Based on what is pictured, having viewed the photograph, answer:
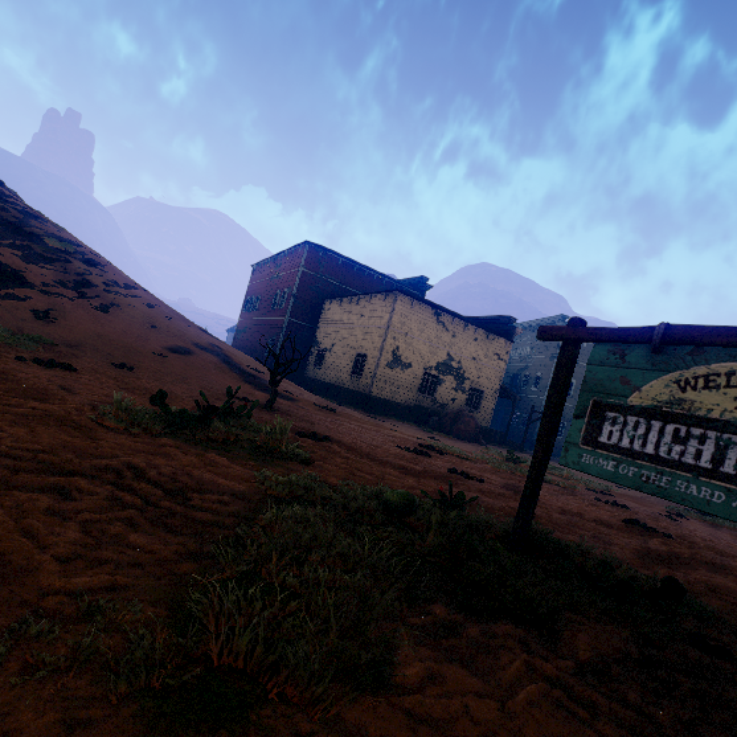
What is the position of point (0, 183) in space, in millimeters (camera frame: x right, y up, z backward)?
(-23672, 11817, -27524)

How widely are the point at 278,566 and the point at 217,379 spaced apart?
1165cm

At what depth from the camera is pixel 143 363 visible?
11.7 m

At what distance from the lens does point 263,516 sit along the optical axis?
2.87 m

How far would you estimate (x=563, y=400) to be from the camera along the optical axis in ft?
13.2

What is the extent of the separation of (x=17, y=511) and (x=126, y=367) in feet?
29.8

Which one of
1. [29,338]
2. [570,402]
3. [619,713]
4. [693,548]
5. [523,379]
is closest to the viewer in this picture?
[619,713]

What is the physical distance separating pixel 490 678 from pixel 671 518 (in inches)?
462

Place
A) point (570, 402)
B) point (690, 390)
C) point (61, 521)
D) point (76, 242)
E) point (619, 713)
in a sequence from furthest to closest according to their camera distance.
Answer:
1. point (570, 402)
2. point (76, 242)
3. point (690, 390)
4. point (61, 521)
5. point (619, 713)

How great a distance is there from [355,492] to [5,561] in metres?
3.01

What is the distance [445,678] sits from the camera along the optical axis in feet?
5.73

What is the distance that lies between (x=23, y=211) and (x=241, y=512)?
22137 millimetres

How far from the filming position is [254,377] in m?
15.7

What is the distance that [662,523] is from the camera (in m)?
9.19

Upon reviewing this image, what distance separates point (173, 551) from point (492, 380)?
28.4 metres

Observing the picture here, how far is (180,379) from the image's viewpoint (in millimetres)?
11267

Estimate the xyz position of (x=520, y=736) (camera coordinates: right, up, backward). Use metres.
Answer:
(0.56, -1.36, -1.50)

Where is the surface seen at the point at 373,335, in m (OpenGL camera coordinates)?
(0.28, 1.90, -25.38)

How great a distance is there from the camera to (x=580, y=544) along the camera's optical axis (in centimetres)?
416

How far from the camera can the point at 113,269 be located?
19.8 metres

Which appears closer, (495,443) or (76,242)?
(76,242)

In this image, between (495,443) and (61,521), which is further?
(495,443)

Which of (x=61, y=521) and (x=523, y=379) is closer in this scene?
(x=61, y=521)
